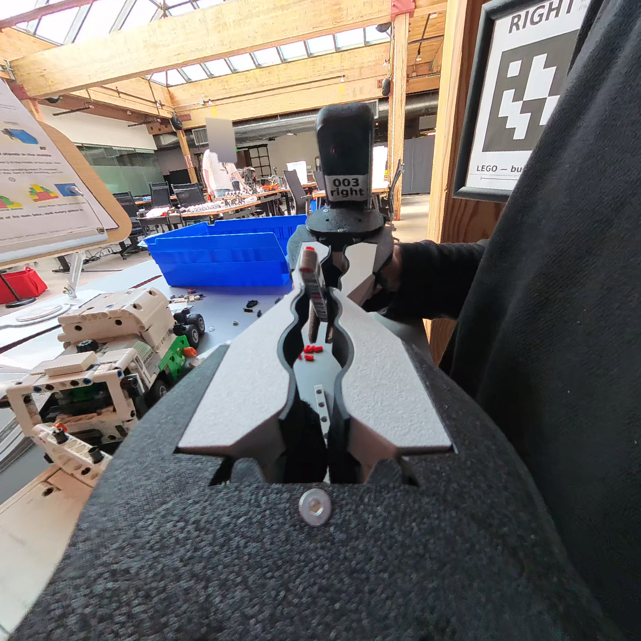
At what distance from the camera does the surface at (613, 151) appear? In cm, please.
Depth: 14.1 cm.
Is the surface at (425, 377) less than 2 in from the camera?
no
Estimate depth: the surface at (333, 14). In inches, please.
153.8 in, roughly.
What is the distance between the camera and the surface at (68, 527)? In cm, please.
The depth is 16.0 cm.
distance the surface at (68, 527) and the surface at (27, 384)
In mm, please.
Roughly 99 mm in a straight line.
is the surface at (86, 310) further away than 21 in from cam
no
